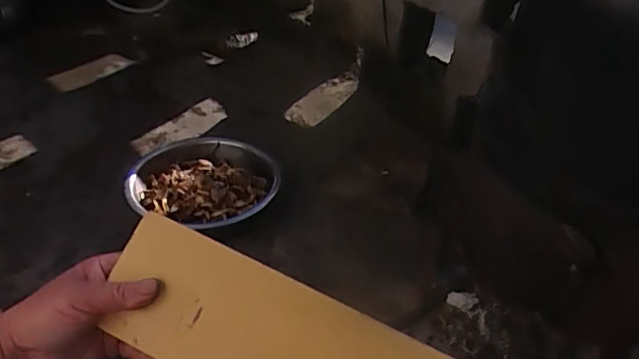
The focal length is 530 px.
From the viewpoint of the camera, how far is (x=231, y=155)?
130.4 cm

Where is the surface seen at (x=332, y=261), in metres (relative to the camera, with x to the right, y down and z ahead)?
(0.026, 0.167, 1.078)

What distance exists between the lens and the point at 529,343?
3.169 ft

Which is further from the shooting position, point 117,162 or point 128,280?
point 117,162

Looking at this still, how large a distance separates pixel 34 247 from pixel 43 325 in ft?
3.36

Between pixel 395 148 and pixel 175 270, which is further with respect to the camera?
pixel 395 148

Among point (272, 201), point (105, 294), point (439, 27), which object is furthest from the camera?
point (439, 27)

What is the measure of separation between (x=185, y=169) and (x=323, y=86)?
68.3cm

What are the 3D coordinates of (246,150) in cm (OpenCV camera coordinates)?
(-18.2, -7.2, 131.3)

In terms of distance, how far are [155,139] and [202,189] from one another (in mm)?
393

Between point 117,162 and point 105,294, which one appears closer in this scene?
point 105,294

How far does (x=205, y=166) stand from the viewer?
4.037 ft

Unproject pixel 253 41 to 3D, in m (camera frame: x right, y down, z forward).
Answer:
(-0.260, -0.547, 2.090)

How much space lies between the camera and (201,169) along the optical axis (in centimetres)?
123.2

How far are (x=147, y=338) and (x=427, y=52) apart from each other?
1.53 meters

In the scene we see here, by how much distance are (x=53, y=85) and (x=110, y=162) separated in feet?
2.28

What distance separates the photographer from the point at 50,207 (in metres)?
1.27

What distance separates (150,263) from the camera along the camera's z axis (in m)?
0.38

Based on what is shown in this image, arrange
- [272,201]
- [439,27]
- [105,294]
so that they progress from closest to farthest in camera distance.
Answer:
[105,294] < [272,201] < [439,27]

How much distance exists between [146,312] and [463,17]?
1.32 m

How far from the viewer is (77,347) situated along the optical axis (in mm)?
358

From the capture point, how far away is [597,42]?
722 mm

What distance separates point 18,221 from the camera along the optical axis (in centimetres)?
125.7
